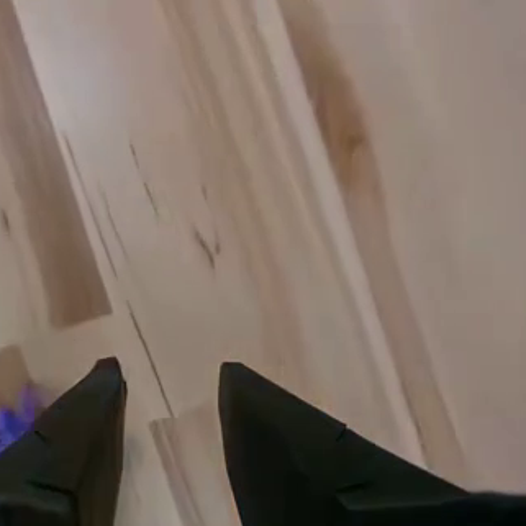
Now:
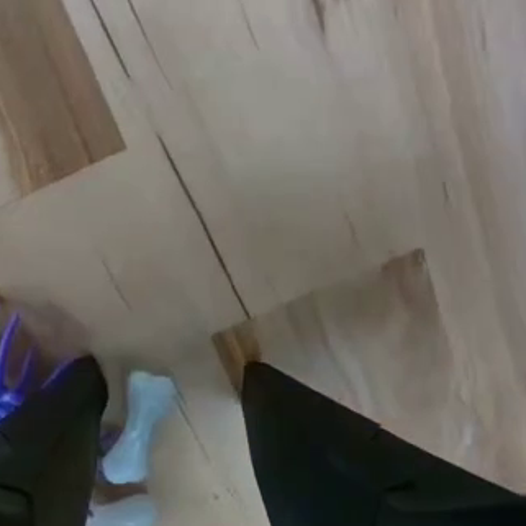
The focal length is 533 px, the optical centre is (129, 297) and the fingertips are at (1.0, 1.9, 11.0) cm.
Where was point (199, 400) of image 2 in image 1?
[139, 472]
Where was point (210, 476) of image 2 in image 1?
out of view
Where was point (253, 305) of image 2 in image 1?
[175, 407]
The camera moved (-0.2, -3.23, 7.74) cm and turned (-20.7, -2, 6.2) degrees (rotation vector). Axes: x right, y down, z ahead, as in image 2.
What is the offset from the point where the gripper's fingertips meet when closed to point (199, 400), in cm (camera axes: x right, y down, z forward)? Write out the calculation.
Same point in image 1: (139, 472)
Lens distortion: small
Without the rotation = (139, 472) rotated by (20.7, 2, -6.2) degrees = (165, 271)
Shift in y = 271 − 400 = -129 px
Pixels from centre = 271 − 297 = -26 px
Depth = (focal length × move down − pixels from centre × move ahead) ÷ shift = (533 × (-3.23) − (-26) × 7.74) ÷ (-129) = (-1721.59 − (-201.24)) ÷ (-129) = -1520.35 ÷ (-129) = 11.8 cm
Right of the camera = (x − centre x) × depth ÷ focal length = (199 − 129) × 11.8 ÷ 533 = 1.5 cm
Down from the camera = (y − centre y) × depth ÷ focal length = (400 − 297) × 11.8 ÷ 533 = 2.3 cm
From the fingertips = (right, down, depth) − fingertips = (1.5, 2.3, 11.8) − (1.0, 1.9, 11.0) = (0.5, 0.4, 0.8) cm
Would closing now pinch that exact spot? maybe
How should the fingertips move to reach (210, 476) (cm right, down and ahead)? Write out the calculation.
Same point in image 1: out of view, so can't triangulate
Depth by eye ≈ 11.8 cm
Right of the camera = (x − centre x) × depth ÷ focal length = (210 − 129) × 11.8 ÷ 533 = 1.8 cm
Down from the camera = (y − centre y) × depth ÷ focal length = (476 − 297) × 11.8 ÷ 533 = 4.0 cm
From the fingertips = (right, down, depth) − fingertips = (1.8, 4.0, 11.8) − (1.0, 1.9, 11.0) = (0.8, 2.1, 0.8) cm
Would closing now pinch that exact spot? no
